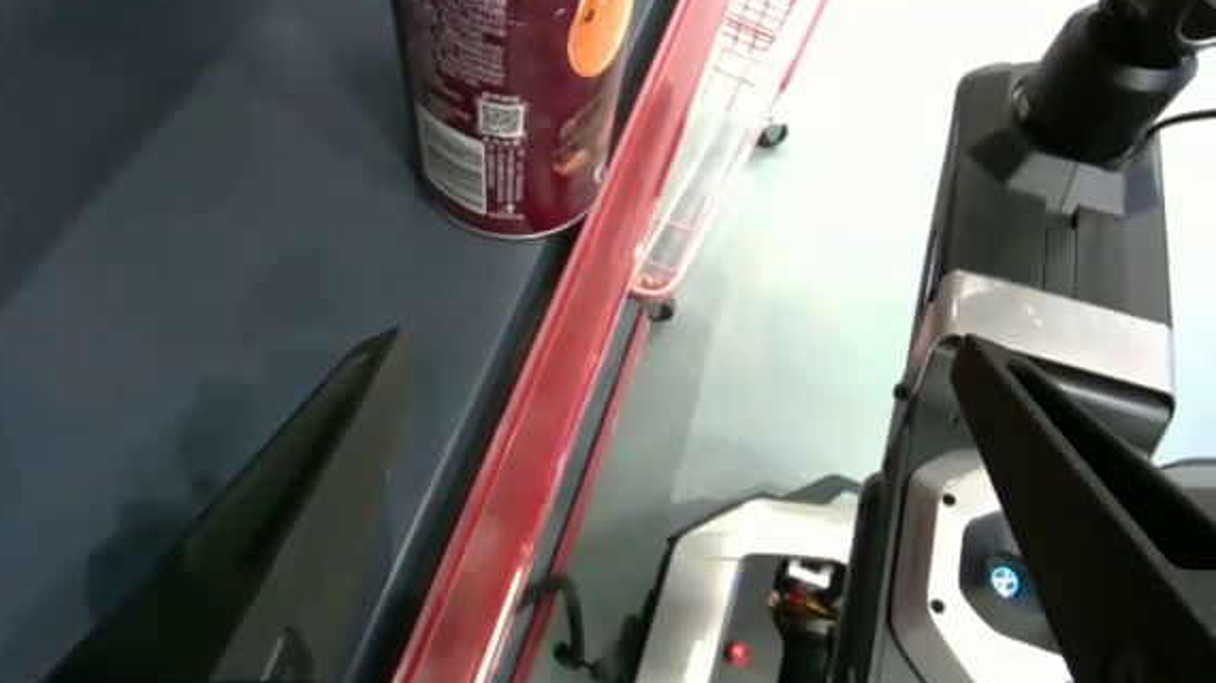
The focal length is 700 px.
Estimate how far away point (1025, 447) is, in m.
0.11
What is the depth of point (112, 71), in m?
0.24
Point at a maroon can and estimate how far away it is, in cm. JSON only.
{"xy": [515, 54], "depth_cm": 17.4}
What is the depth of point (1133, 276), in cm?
45.2
